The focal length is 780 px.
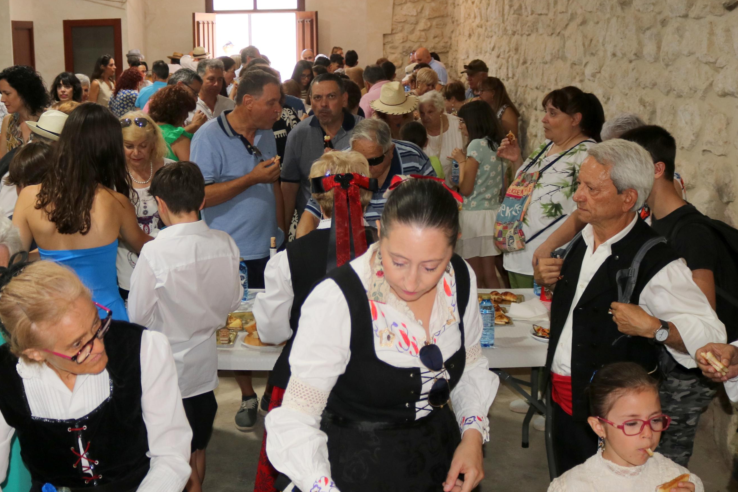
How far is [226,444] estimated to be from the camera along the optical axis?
404 centimetres

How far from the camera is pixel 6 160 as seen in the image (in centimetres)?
397

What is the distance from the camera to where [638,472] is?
2.08 meters

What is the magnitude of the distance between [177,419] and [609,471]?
3.58 feet

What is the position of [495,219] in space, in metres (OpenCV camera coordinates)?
(0.78, -0.17, 4.99)

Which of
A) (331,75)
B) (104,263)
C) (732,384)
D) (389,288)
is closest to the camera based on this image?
(389,288)

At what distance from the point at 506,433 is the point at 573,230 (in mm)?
1301

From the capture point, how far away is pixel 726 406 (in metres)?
4.02

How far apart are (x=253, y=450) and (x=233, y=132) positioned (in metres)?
1.66

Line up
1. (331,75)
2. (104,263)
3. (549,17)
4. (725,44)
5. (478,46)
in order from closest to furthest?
(104,263), (725,44), (331,75), (549,17), (478,46)

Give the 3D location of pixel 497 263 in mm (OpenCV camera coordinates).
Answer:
(1005, 132, 6364)

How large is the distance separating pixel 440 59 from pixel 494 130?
27.4 ft

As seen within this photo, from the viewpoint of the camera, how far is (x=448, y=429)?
1958 mm

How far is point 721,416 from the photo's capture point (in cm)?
412

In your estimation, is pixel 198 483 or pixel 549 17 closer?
pixel 198 483

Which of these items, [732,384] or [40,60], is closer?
[732,384]

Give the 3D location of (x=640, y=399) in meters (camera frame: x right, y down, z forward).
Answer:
(0.67, 0.38, 2.05)

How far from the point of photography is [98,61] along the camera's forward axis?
9.28m

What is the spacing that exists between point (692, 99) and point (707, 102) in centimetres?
16

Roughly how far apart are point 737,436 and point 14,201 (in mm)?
3634

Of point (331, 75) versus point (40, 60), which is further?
point (40, 60)

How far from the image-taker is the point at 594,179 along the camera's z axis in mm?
2470

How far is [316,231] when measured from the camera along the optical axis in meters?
2.70
